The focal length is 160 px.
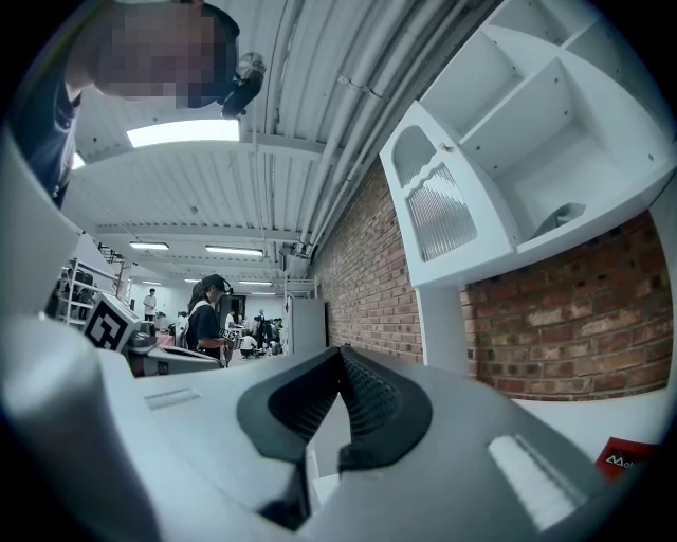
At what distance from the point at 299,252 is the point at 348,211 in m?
1.80

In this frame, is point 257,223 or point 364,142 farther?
point 257,223

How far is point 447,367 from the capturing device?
0.42 m

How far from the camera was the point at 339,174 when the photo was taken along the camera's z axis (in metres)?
1.45

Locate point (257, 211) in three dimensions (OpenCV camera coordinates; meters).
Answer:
(-1.450, -1.013, 2.465)

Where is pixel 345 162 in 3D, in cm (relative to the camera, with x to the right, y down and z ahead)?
(2.8, -99.3, 131.2)

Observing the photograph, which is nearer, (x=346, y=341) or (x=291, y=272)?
(x=346, y=341)

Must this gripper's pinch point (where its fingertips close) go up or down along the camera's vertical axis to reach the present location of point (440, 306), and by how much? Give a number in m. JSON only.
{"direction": "down", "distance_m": 0.067}

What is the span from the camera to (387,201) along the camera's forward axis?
43.54 inches

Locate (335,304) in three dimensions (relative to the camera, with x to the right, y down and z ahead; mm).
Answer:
(-87, 458, 2124)

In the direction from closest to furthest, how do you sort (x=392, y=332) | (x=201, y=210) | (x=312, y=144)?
(x=392, y=332), (x=312, y=144), (x=201, y=210)

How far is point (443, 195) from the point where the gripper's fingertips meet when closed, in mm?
468

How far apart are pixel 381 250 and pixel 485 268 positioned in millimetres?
887

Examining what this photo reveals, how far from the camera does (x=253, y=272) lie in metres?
3.94

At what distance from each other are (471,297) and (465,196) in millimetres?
445

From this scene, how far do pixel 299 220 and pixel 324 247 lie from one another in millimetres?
678

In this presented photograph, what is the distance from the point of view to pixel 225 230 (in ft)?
8.98

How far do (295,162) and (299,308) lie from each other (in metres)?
1.98

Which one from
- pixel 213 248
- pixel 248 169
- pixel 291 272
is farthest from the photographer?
pixel 291 272

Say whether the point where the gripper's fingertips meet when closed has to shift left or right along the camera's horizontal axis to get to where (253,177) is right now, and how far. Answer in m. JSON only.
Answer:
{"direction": "left", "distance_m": 1.174}

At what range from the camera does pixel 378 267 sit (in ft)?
3.98

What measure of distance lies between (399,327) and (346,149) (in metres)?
1.46

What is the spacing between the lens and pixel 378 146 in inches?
46.55

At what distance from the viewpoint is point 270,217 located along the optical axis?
8.769 feet

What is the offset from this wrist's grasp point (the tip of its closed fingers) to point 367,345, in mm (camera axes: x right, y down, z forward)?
(223, 591, 1182)

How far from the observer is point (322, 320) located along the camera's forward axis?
2389 mm

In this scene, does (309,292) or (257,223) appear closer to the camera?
(257,223)
